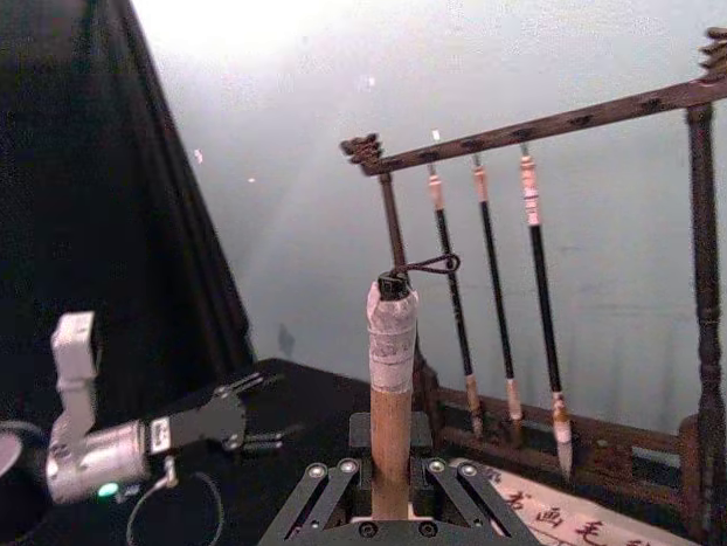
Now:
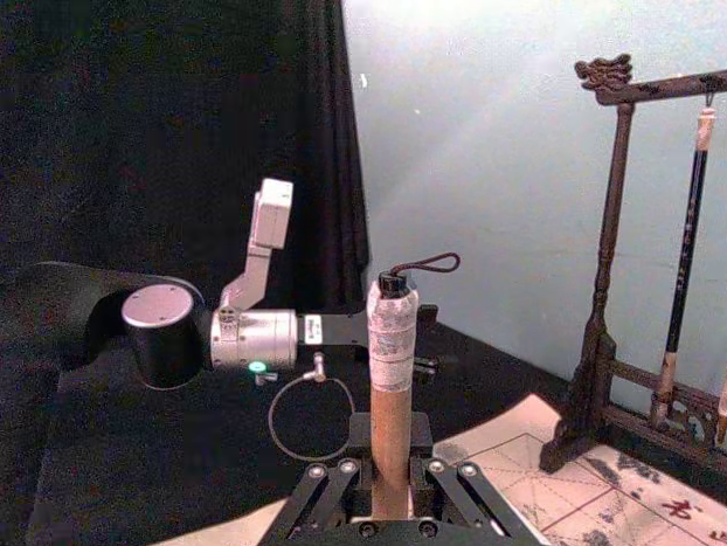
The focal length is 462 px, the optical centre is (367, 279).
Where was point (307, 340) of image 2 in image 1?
[155, 448]
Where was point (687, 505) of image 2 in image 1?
[520, 496]
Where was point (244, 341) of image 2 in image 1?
[86, 470]
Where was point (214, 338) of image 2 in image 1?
[52, 477]
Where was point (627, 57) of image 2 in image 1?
[374, 136]
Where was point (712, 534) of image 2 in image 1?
[538, 517]
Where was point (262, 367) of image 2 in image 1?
[113, 488]
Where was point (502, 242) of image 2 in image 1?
[350, 288]
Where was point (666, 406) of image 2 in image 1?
[479, 419]
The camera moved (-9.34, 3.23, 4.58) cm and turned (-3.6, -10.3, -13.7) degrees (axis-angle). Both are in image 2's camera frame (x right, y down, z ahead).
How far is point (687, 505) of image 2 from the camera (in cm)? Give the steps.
Match in image 1: (520, 496)
Lens distortion: small
Corrected for the turn = (520, 496) rotated by (3.6, 10.3, 13.7) degrees = (555, 516)
Parallax in x = 555 − 687 = -132 px
Pixels from centre = 555 − 367 = 188 px
Depth = (focal length × move right − pixels from centre × move ahead) / parallax = (462 × (-9.34) − 188 × 4.58) / (-132) = (-4315.08 − 861.04) / (-132) = -5176.12 / (-132) = 39.2 cm
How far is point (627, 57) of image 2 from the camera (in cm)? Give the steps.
Match in image 1: (374, 136)
Lens distortion: small
Corrected for the turn = (374, 136) rotated by (3.6, 10.3, 13.7) degrees = (498, 116)
Parallax in x = 498 − 627 = -129 px
Pixels from centre = 498 − 367 = 131 px
Depth = (focal length × move right − pixels from centre × move ahead) / parallax = (462 × (-9.34) − 131 × 4.58) / (-129) = (-4315.08 − 599.98) / (-129) = -4915.06 / (-129) = 38.1 cm
